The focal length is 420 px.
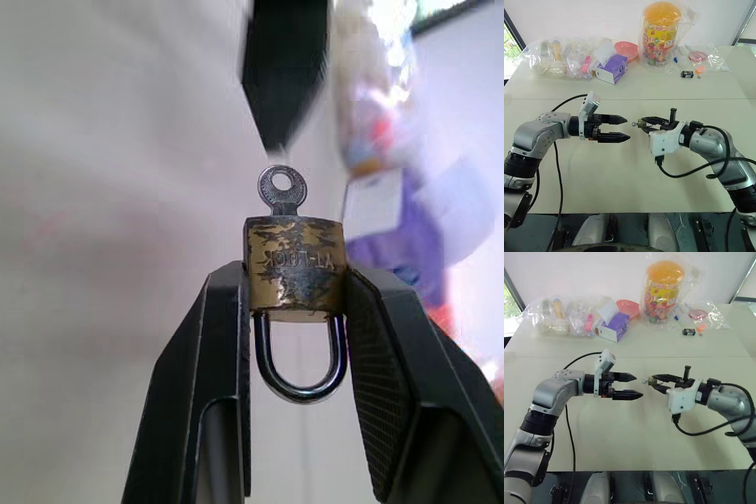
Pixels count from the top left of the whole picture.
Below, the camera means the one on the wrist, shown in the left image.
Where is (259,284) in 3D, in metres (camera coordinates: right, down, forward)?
(0.002, 0.007, 0.093)

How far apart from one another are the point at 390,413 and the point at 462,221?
0.353 metres

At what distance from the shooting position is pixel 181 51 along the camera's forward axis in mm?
229

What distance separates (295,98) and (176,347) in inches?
3.36

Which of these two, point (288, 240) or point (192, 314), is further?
point (288, 240)

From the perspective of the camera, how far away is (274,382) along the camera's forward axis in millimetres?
90

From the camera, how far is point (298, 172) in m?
0.111

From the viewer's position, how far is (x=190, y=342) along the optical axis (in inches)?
2.63

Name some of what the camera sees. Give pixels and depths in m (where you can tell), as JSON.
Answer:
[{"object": "silvery shackle", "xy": [298, 363]}, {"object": "key", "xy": [282, 191], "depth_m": 0.109}, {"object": "brass padlock", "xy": [294, 275], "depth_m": 0.092}]

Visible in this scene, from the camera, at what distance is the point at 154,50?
0.694ft

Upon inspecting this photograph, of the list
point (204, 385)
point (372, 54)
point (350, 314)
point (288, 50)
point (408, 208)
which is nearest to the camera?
point (204, 385)

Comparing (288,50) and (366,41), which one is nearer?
(288,50)

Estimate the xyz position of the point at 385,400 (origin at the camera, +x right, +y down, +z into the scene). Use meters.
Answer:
(0.021, 0.023, 0.067)

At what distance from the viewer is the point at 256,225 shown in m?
0.099

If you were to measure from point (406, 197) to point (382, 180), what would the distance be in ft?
0.115

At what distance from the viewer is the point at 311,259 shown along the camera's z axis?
0.095 metres

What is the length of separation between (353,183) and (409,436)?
0.358 m

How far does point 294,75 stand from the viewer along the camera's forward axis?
0.396 feet
